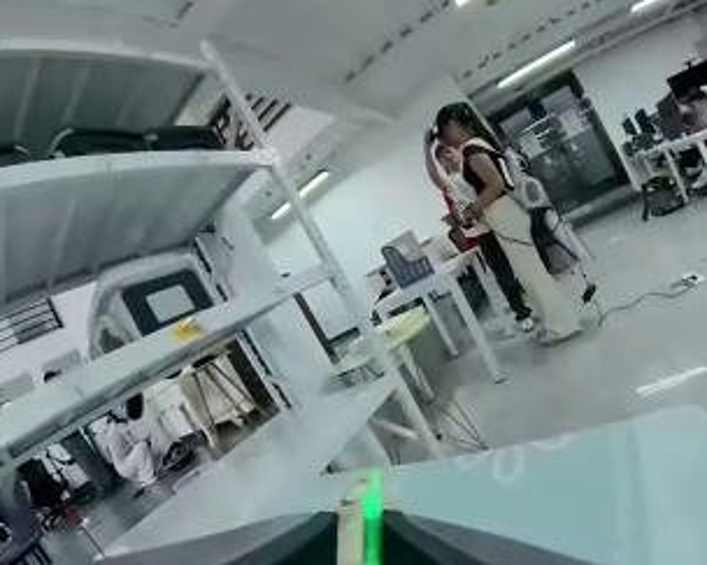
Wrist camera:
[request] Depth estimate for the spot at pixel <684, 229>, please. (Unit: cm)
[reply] Seen from the camera, the spot at pixel <684, 229> lies at a depth of 247 cm.
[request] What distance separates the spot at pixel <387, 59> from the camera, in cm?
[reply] The estimated depth of the spot at pixel <387, 59> from the camera is 336 cm.
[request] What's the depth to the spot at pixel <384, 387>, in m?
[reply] The camera sees the spot at pixel <384, 387> at a depth of 1.07 m.
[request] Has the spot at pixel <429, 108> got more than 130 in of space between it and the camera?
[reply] Yes
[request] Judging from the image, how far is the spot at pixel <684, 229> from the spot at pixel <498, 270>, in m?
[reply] The straight-line distance between the spot at pixel <684, 229> and the spot at pixel <498, 270> is 1.95 m.
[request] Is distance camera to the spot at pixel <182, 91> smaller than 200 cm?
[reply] Yes
